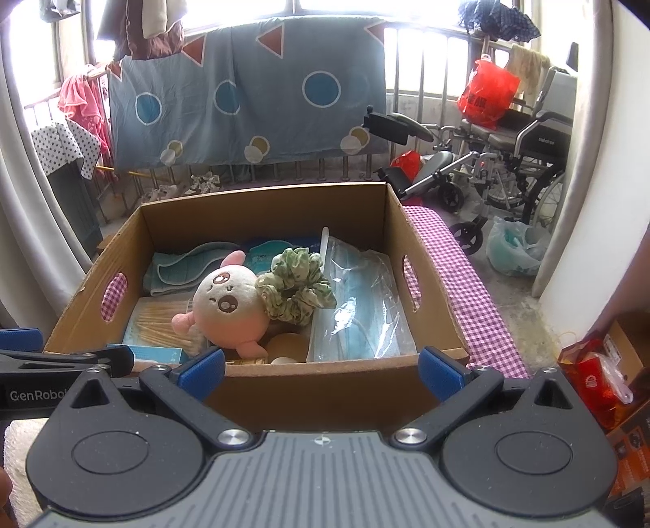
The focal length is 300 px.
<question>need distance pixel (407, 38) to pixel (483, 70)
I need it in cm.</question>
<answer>52.5 centimeters</answer>
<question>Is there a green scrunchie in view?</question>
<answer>yes</answer>
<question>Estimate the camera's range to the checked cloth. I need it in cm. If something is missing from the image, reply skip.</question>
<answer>39.0 centimeters</answer>
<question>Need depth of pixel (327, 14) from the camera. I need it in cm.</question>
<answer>112.3 centimeters</answer>
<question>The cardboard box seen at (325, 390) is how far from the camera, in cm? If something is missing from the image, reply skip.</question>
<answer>19.9 centimeters</answer>
